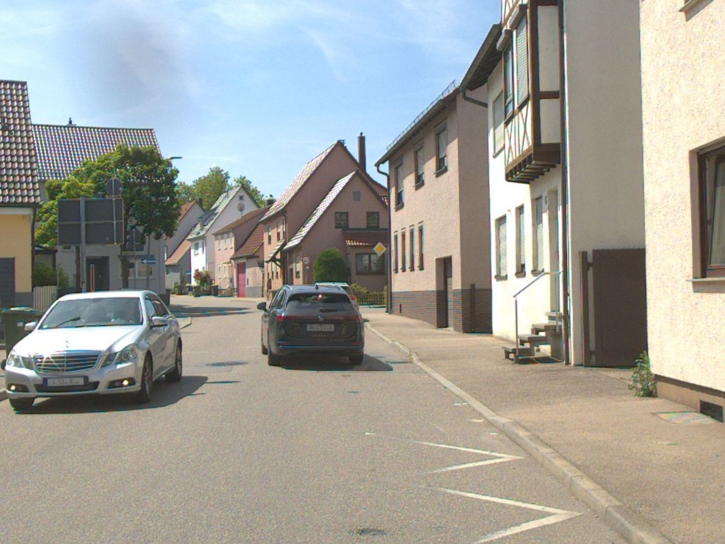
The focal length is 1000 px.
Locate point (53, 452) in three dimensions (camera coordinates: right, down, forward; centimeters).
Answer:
(-295, 164, 946)

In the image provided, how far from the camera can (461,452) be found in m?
9.05

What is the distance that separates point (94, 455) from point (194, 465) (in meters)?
1.32

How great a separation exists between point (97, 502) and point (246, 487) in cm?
109

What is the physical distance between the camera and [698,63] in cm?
1059

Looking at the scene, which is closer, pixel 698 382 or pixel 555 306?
pixel 698 382

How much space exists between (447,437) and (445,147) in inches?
878

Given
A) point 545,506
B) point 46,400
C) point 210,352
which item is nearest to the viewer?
point 545,506

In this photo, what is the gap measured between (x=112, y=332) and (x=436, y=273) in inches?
797

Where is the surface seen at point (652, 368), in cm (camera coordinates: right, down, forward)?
(355, 113, 1244)

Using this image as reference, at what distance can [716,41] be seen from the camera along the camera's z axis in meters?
10.1

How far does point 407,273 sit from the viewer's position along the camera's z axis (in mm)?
38442

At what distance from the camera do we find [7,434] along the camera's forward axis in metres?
10.9

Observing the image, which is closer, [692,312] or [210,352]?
[692,312]

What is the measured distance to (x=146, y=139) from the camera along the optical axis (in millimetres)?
58139

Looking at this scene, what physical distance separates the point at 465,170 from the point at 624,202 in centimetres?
1253

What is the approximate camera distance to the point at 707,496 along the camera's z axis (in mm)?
6697

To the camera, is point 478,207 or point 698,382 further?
point 478,207

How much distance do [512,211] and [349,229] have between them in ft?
142

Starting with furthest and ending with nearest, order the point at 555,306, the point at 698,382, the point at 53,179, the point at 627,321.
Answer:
the point at 53,179, the point at 555,306, the point at 627,321, the point at 698,382

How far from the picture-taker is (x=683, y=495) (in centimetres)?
675

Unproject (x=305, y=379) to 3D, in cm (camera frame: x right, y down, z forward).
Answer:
(-92, 164, 1607)

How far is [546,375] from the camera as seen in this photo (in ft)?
50.6
